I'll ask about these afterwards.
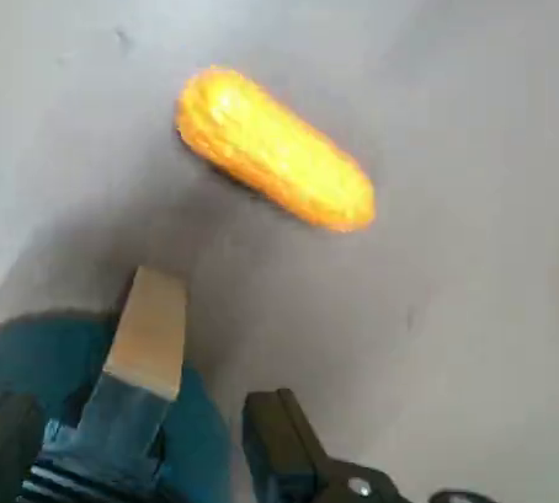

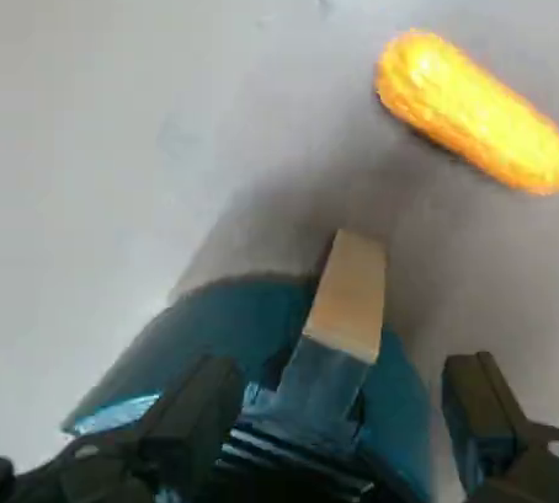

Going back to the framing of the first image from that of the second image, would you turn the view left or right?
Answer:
Right
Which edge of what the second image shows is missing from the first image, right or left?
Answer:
Left
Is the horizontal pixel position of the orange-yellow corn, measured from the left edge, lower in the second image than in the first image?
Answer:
No
